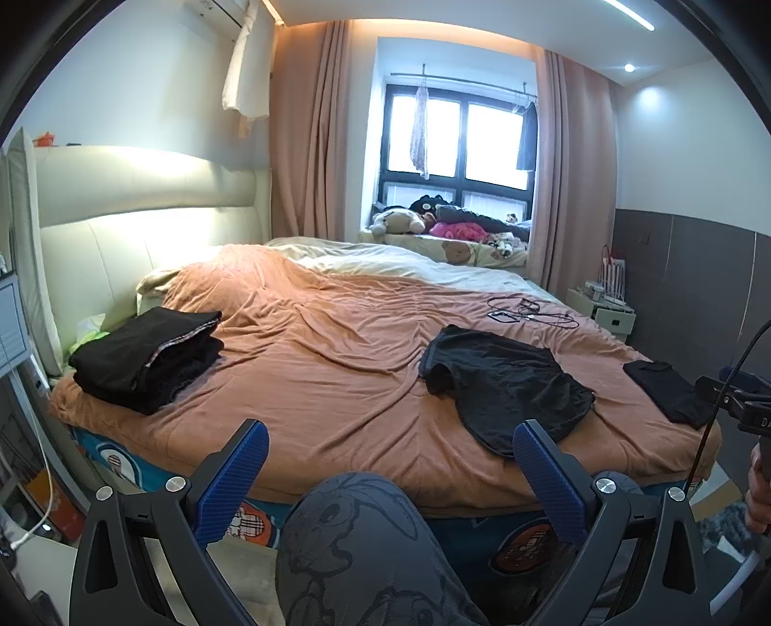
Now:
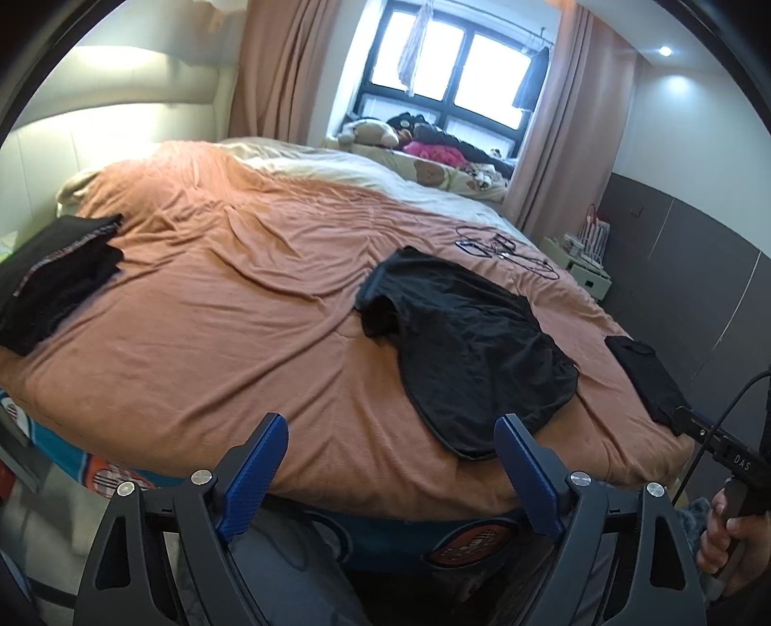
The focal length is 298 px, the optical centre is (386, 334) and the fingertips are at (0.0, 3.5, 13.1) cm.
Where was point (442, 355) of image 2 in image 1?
[486, 399]
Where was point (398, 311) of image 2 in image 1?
[452, 372]
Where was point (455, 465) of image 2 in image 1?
[502, 462]
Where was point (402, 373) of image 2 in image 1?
[460, 414]
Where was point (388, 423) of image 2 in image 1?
[454, 443]
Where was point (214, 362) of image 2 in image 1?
[330, 417]
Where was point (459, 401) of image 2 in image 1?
[501, 426]
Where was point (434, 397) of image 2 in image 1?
[484, 425]
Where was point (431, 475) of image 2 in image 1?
[487, 470]
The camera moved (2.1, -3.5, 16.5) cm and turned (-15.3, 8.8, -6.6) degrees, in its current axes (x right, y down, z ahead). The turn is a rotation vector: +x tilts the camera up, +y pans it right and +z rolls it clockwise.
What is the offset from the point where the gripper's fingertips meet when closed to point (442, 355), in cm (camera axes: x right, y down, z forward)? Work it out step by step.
In image 1: (486, 399)
Lens distortion: too large to triangulate
Depth by eye ≈ 38.0 cm
Right of the camera ≈ 7.3 cm
Down from the camera ≈ 2.7 cm
From the fingertips = (right, down, depth) - fingertips = (7.3, 2.7, 38.0) - (0.0, 3.5, 13.1) = (7.3, -0.8, 24.9) cm
Between the fingers? no
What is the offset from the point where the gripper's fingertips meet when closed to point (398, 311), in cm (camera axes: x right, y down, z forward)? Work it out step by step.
In image 1: (452, 372)
Lens distortion: too large to triangulate
Depth by eye ≈ 36.7 cm
Right of the camera = (x - centre x) · depth / focal length = (398 - 386) · 36.7 / 298 = 1.5 cm
Down from the camera = (y - centre y) · depth / focal length = (311 - 334) · 36.7 / 298 = -2.8 cm
From the fingertips = (right, down, depth) - fingertips = (1.5, -2.8, 36.7) - (0.0, 3.5, 13.1) = (1.5, -6.3, 23.6) cm
Between the fingers? no
